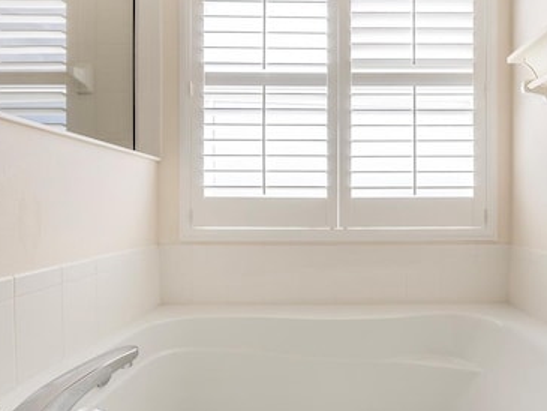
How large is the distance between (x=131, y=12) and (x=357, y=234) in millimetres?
1293

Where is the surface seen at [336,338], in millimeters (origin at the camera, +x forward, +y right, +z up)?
(1613, 237, -486)

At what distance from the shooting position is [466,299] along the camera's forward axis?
5.76 ft

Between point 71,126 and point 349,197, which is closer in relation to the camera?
point 71,126

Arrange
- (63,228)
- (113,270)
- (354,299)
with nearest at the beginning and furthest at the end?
(63,228) < (113,270) < (354,299)

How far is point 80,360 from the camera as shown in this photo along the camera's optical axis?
4.09 feet

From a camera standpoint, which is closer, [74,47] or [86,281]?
[86,281]

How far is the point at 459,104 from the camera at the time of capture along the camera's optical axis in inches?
70.7

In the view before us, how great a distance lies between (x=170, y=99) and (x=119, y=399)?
118 centimetres

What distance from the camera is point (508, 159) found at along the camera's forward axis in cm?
176

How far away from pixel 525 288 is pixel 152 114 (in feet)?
5.38

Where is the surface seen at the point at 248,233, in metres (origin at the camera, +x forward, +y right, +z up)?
(1.87, -0.09, -0.11)

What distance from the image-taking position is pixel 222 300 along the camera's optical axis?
1890 mm

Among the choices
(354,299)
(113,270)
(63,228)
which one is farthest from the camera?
(354,299)

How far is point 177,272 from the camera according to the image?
6.29ft

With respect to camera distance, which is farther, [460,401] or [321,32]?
[321,32]

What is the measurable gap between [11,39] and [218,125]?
732mm

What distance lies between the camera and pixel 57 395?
860mm

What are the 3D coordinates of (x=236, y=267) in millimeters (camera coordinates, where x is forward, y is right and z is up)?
(1879, -143, -257)

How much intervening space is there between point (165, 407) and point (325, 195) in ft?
3.14

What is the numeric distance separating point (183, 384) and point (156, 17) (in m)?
1.44

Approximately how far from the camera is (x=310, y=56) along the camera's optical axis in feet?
6.09

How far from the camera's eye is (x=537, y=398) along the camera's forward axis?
3.75 feet
